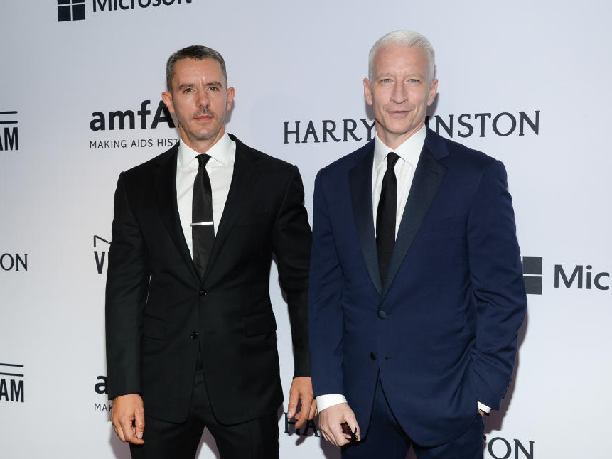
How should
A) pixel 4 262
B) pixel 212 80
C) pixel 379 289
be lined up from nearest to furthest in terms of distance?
pixel 379 289, pixel 212 80, pixel 4 262

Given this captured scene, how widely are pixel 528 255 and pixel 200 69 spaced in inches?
65.8

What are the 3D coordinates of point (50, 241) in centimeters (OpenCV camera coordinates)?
(-152, 7, 339)

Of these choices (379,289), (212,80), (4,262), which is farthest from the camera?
(4,262)

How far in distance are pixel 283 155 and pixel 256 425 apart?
1.39 m

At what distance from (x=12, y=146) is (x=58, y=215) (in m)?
0.53

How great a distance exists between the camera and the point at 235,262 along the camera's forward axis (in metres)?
2.12

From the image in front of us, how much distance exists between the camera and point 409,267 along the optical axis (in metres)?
1.84

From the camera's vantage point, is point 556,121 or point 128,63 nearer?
point 556,121

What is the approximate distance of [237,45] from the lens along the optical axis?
297 cm

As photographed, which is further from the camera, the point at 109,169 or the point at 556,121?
the point at 109,169

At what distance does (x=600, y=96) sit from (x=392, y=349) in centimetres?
153

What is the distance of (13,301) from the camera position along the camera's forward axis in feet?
11.5

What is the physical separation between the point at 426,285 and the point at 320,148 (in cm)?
124

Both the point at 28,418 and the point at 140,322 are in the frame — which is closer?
the point at 140,322

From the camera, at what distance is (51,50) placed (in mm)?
3309

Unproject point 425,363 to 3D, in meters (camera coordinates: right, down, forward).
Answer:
(0.39, 0.43, 1.85)

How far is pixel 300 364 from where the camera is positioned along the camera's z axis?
7.11 feet

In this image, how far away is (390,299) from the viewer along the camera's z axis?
1853mm

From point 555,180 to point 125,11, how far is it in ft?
7.92

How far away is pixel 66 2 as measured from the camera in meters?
3.28

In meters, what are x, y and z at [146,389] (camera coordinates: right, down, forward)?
(-0.60, 0.60, 2.15)

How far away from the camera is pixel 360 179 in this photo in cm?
201
